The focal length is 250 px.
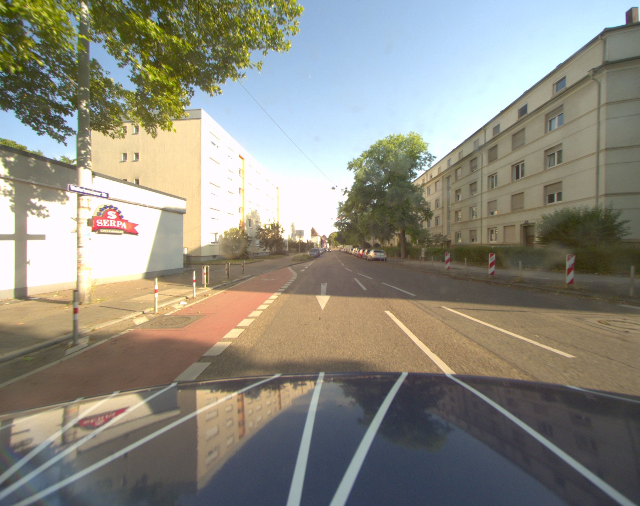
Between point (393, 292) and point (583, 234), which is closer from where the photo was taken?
point (393, 292)

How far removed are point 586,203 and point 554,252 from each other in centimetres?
726

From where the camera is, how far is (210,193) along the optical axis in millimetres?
27123

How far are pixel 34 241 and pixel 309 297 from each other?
8.84 m

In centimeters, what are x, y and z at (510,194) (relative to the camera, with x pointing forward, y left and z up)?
(2458, -1917, 595)

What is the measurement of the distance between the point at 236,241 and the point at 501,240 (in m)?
29.3

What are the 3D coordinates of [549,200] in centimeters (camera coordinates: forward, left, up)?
(2055, -1935, 444)

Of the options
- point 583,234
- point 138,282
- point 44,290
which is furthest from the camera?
point 583,234

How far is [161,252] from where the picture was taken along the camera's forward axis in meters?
13.0

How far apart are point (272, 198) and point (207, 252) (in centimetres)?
2481

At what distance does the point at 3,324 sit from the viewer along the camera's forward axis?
5509 mm

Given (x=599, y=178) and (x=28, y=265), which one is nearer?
(x=28, y=265)

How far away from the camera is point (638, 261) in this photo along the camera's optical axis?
1116cm

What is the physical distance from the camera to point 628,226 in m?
15.7

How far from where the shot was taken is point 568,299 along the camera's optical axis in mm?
7669

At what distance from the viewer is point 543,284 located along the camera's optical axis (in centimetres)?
1044

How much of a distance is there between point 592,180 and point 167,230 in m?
27.6

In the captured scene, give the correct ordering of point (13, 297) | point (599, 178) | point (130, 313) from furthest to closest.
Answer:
point (599, 178) → point (13, 297) → point (130, 313)

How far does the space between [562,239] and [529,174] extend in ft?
35.8

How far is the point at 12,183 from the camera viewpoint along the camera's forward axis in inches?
284

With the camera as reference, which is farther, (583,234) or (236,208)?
(236,208)

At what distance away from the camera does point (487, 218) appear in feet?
92.4

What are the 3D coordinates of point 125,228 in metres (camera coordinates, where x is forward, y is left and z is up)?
(10.78, 8.50, 1.08)
